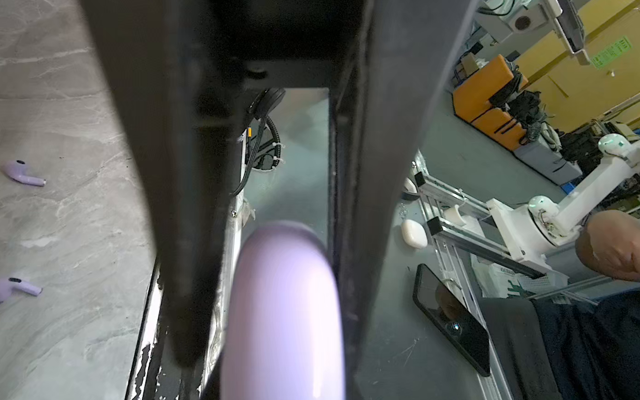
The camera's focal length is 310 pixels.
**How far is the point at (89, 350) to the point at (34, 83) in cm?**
26.3 cm.

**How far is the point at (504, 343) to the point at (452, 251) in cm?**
26.4 cm.

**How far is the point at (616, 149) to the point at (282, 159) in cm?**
71.9 cm.

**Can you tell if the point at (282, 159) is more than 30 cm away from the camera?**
Yes.

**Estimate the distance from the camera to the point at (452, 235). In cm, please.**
66.8 cm.

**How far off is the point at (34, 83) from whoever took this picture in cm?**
28.4 cm.

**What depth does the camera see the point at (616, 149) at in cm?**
73.4 cm.

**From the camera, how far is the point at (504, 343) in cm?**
78.7 cm.

